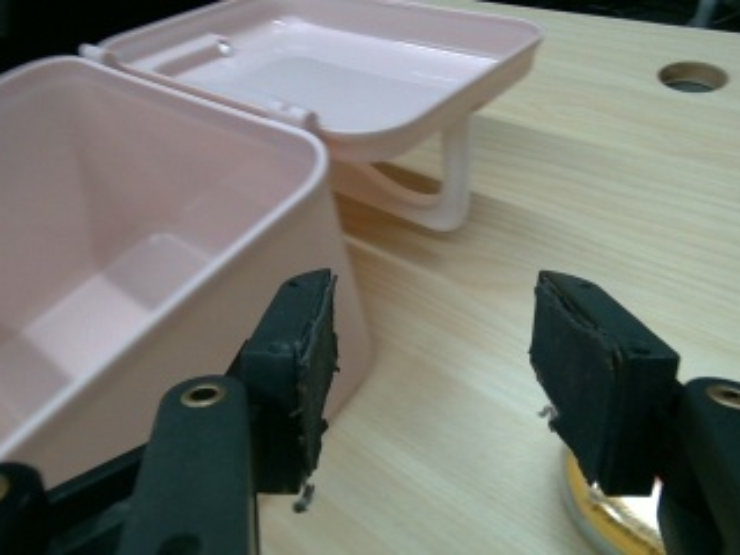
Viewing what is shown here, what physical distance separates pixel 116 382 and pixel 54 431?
0.056 ft

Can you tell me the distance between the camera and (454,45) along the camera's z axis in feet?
0.98

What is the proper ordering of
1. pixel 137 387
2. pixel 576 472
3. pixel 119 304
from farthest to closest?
1. pixel 119 304
2. pixel 576 472
3. pixel 137 387

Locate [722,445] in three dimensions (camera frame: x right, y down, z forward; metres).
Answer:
(0.041, 0.020, 0.057)

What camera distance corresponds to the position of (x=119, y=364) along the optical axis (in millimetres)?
131

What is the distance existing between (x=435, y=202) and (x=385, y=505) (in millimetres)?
174

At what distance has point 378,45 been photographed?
0.32 meters

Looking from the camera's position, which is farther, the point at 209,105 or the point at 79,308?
the point at 79,308

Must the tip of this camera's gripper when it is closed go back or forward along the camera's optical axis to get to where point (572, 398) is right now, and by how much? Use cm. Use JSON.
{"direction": "back", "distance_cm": 2.9}

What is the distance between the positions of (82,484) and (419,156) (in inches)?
13.42

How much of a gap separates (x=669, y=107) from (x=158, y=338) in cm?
38.8

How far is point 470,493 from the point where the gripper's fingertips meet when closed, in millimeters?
134

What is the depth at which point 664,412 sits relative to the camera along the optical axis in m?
0.07

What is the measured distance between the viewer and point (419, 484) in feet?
0.72

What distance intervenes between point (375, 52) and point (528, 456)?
0.821 ft

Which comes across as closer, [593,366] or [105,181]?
[593,366]

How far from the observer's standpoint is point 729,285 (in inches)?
10.10

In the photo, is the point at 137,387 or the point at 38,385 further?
the point at 38,385

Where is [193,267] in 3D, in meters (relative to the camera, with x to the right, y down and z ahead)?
(-0.115, -0.007, 0.332)

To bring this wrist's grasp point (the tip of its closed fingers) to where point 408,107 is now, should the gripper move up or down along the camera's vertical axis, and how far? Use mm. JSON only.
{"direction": "up", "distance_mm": 96}

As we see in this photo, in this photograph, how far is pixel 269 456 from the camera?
0.07m

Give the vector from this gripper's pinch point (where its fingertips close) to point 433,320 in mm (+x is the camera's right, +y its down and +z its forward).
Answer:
(22, 15, 162)

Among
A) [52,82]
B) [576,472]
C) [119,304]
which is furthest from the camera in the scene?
[119,304]

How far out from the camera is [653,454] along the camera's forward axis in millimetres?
72

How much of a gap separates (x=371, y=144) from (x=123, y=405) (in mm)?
138

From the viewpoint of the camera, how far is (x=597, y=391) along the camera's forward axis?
7.4 cm

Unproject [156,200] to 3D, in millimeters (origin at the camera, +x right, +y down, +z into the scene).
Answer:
(-139, -51, 332)
